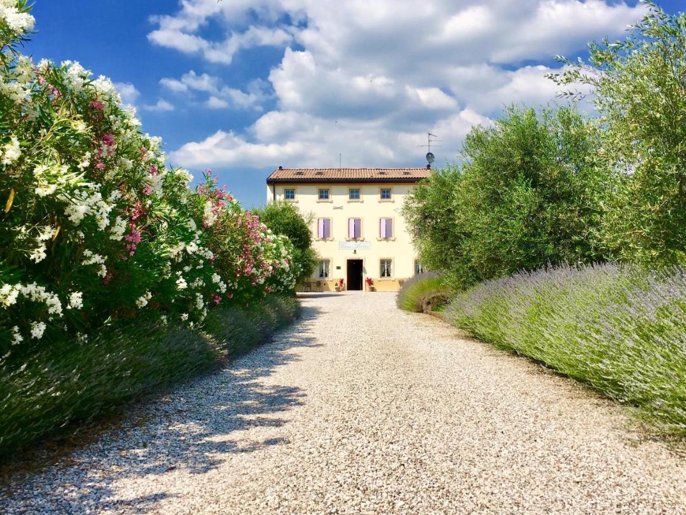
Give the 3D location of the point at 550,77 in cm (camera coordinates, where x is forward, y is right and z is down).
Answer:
(671, 284, -245)

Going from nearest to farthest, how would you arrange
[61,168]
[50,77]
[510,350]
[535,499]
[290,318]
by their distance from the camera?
[535,499] → [61,168] → [50,77] → [510,350] → [290,318]

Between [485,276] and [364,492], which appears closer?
[364,492]

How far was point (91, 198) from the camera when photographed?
423 cm

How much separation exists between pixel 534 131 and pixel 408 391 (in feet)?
22.2

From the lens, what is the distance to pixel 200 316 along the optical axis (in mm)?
7593

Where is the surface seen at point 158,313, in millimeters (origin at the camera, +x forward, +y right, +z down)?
(6808, -2580, 785)

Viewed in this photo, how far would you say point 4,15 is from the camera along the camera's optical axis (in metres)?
4.08

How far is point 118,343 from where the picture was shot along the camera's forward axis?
5031mm

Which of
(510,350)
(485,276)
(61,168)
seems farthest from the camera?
(485,276)

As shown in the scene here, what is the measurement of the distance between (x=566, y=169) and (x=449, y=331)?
4.19 meters

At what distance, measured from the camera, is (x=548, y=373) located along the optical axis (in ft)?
21.4

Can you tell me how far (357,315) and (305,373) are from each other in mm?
8321

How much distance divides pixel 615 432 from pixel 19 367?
5084 millimetres

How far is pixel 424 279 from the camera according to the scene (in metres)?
17.0

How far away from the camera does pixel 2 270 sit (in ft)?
12.1

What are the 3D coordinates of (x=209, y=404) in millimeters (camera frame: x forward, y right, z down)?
(5287, -1465, 1609)

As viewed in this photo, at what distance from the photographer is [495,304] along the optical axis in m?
8.69

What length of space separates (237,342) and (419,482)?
5569 mm

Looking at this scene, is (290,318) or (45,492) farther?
(290,318)

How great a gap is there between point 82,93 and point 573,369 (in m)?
6.30

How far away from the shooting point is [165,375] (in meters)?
5.59

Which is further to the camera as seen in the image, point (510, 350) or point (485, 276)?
point (485, 276)
